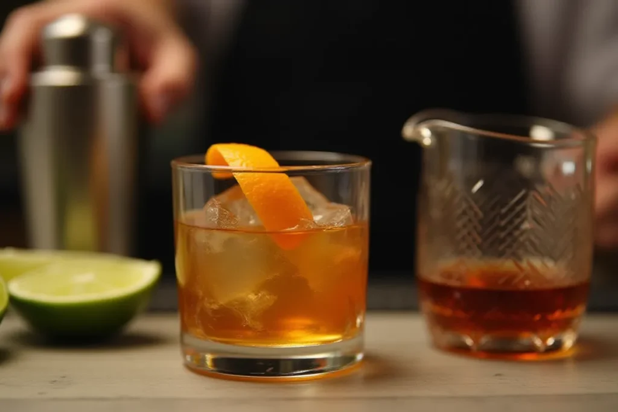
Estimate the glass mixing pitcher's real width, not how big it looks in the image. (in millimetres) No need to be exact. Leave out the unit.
82
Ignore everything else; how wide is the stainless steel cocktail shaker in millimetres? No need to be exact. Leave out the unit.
70
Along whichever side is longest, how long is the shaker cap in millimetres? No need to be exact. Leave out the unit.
44
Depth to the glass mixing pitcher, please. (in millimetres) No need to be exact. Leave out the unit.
600
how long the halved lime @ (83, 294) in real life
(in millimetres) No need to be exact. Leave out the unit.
72
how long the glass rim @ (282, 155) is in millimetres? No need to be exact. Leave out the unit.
93
